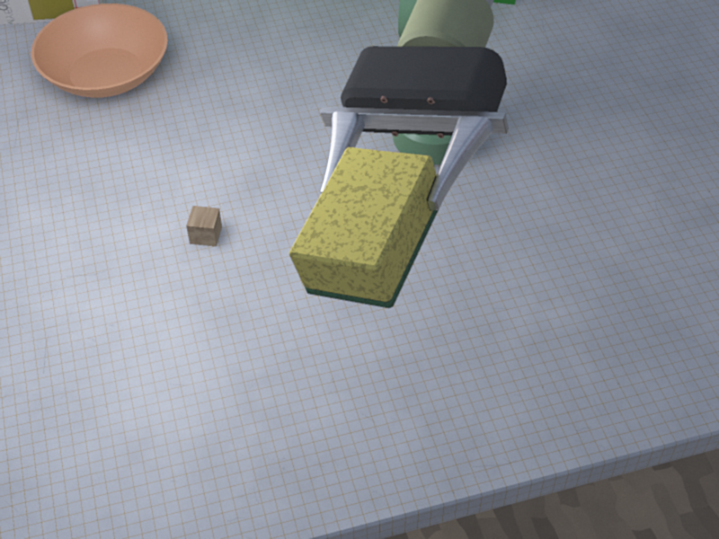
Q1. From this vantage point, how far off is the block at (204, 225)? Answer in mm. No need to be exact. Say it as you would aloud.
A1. Nine hundred ninety-nine millimetres.

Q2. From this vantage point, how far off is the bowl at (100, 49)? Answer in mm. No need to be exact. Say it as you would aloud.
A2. One thousand one hundred ninety millimetres.

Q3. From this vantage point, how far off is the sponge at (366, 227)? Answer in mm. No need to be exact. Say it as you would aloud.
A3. Six hundred eighty millimetres.

